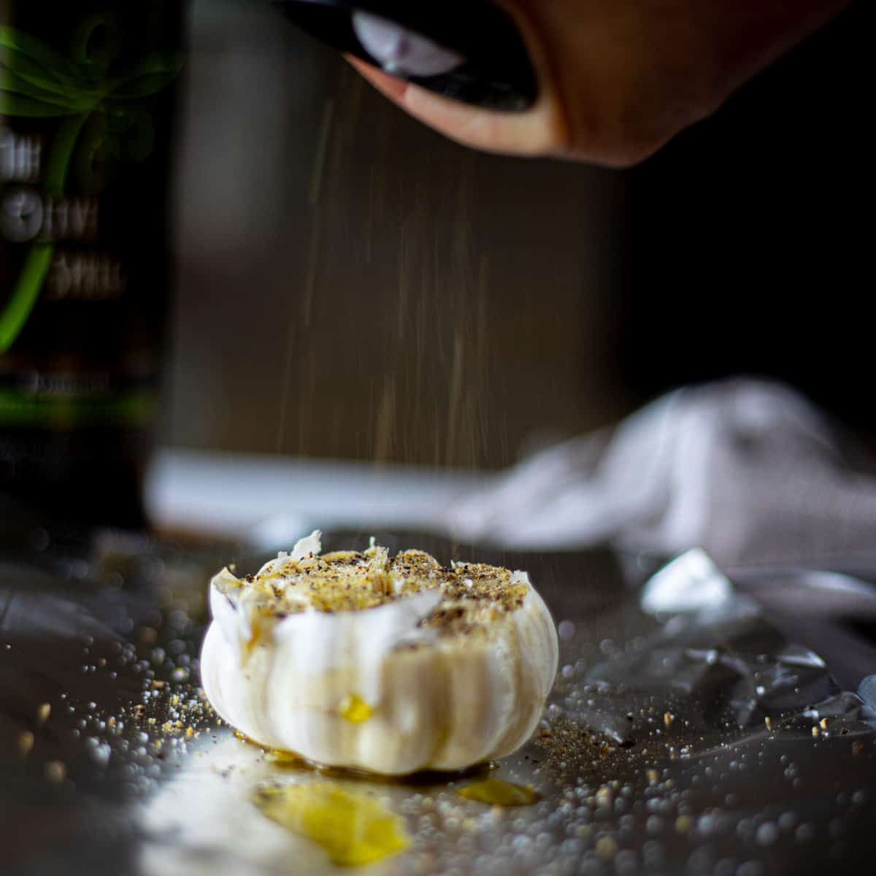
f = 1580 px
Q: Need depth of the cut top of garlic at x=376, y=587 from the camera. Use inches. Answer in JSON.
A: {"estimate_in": 9.9}
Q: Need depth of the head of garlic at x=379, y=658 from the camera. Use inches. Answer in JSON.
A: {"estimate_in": 9.1}
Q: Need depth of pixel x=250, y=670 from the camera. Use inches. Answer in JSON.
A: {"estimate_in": 9.5}
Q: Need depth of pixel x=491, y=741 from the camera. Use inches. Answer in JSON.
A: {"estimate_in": 9.4}
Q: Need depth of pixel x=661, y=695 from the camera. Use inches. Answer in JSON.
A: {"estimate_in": 11.2}
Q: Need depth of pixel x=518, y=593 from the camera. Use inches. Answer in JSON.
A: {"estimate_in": 10.0}
